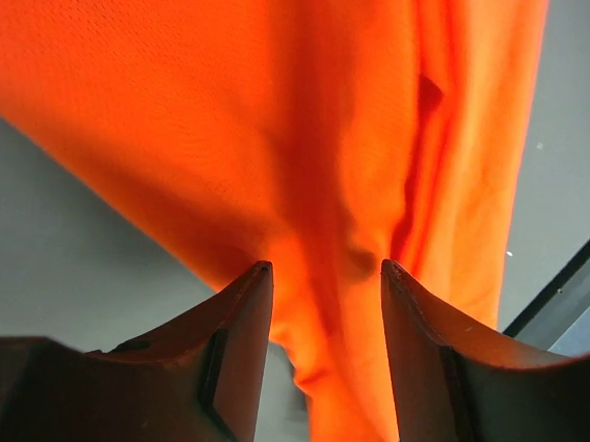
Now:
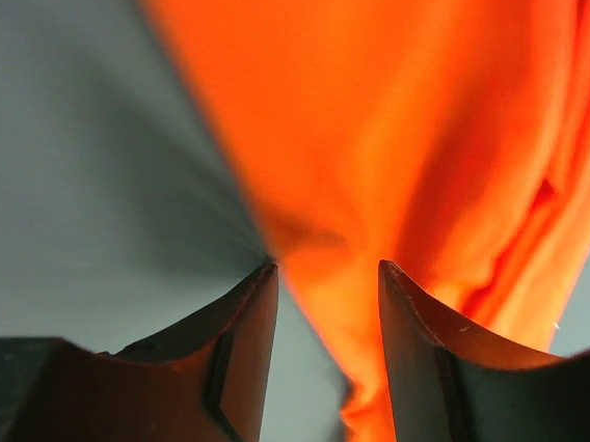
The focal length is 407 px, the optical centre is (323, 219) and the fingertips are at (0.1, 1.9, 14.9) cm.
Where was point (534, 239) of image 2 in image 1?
[438, 157]
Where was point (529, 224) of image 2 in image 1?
[425, 139]
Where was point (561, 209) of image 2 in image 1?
[457, 116]
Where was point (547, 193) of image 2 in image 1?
[434, 97]
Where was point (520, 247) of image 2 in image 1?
[426, 170]
